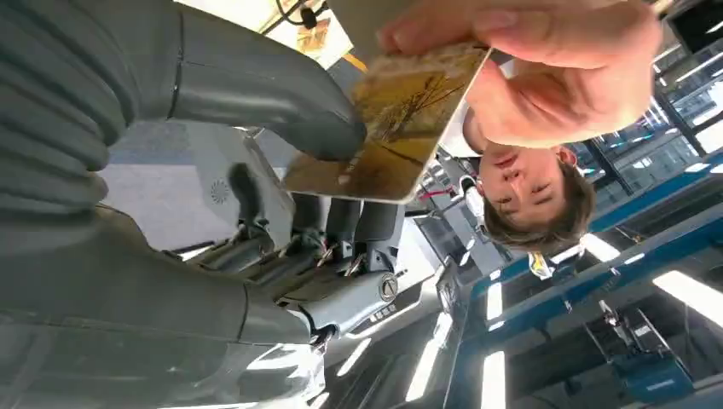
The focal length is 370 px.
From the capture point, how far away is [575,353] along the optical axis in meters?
3.02

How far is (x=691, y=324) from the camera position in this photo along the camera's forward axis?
2.62 meters

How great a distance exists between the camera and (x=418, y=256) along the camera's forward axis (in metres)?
5.93

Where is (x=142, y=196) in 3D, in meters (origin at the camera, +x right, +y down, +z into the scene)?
(-1.343, -0.067, 2.248)

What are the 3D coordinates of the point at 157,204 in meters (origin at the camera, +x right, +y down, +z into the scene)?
(-1.355, -0.021, 2.431)

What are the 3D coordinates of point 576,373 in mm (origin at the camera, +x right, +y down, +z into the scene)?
(1765, 1368, 3001)

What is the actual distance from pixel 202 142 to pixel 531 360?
3126mm

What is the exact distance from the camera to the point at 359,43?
13.31 inches

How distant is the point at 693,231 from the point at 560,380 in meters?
1.65

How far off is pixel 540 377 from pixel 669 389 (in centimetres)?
150.1

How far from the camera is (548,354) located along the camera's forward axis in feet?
10.21

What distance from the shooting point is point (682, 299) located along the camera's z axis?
100.50 inches

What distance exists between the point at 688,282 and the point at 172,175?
362.3cm

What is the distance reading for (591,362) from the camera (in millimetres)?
2949

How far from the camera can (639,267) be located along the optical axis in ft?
10.54

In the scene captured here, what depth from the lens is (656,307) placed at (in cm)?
285.0

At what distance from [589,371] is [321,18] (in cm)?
351.1
